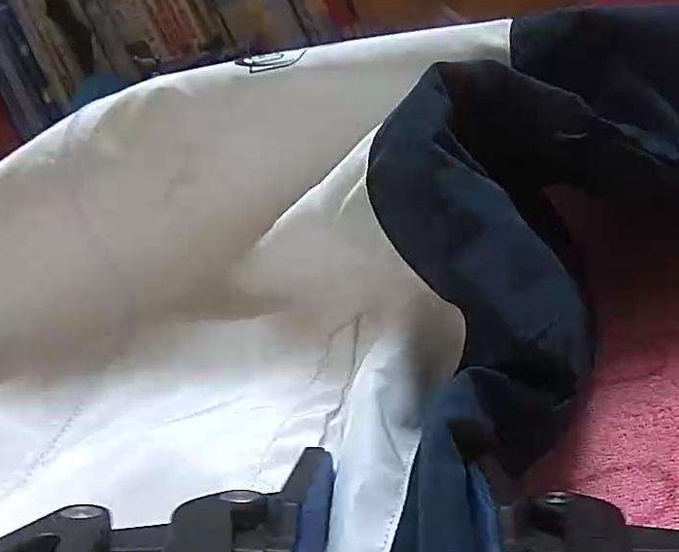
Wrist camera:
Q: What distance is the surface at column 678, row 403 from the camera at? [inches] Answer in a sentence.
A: In camera coordinates, the surface at column 678, row 403 has a depth of 6.6in.
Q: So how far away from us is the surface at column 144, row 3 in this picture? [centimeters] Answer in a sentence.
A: The camera is separated from the surface at column 144, row 3 by 61.1cm.
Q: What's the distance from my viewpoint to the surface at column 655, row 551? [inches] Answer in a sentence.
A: The surface at column 655, row 551 lies at roughly 3.3in from the camera.
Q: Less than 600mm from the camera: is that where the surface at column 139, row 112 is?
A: yes
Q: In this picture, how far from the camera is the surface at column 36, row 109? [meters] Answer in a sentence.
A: Seen from the camera, the surface at column 36, row 109 lies at a depth of 0.653m.
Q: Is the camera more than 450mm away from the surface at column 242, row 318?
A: no
